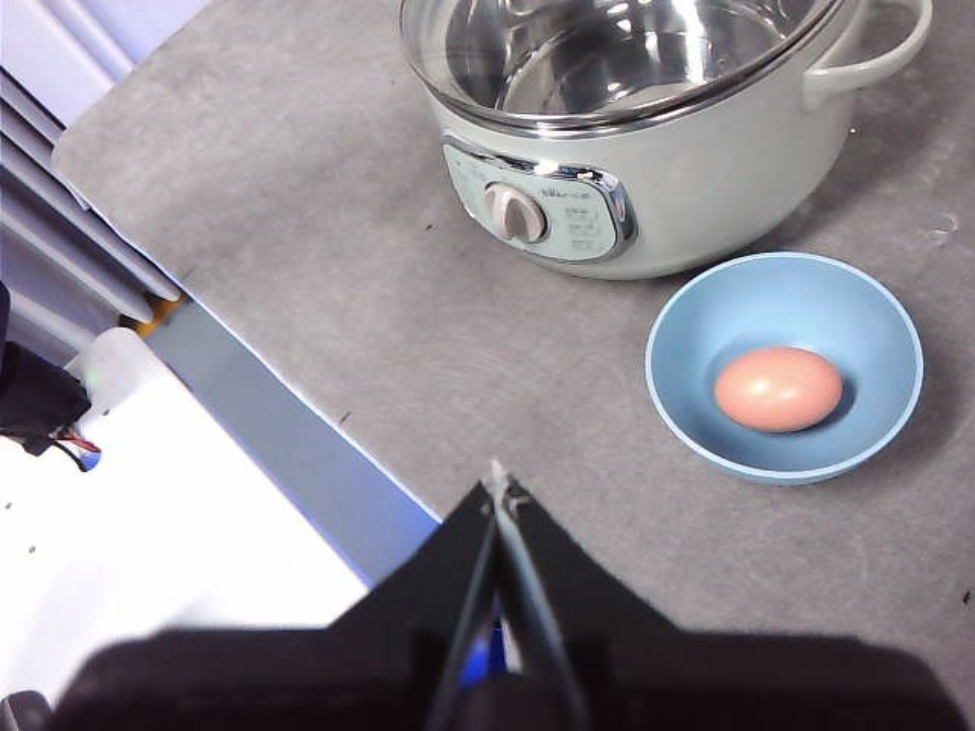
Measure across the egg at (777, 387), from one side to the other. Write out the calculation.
Physical span ≈ 4.3 cm
Opposite edges: (777, 346), (777, 431)
Span in the image = 431 - 346 = 85 px
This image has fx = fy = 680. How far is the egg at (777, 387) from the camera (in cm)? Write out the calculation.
Distance = focal length · physical span / span in the image = 680 · 4.3 / 85 = 34.4 cm
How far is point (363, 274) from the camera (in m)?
0.506
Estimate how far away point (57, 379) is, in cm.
51.1
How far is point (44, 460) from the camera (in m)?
0.512
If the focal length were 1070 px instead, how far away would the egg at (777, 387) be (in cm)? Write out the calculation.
Distance = focal length · physical span / span in the image = 1070 · 4.3 / 85 = 54.1 cm
